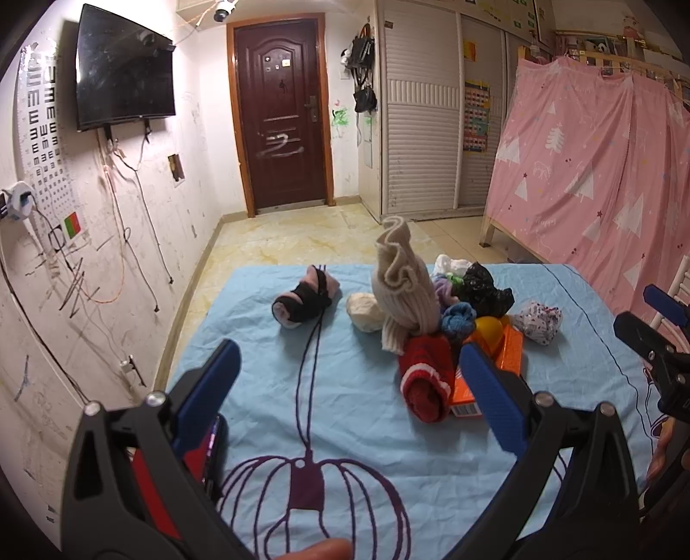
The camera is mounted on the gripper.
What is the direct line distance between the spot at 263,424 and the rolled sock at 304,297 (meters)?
0.138 m.

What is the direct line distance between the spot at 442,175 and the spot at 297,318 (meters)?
2.260 m.

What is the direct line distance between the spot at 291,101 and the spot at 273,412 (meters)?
2.589 m.

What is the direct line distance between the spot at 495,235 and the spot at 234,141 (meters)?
2.494 m.

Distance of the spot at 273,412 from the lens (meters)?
0.194 m.

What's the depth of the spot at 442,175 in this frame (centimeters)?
214.2 cm.

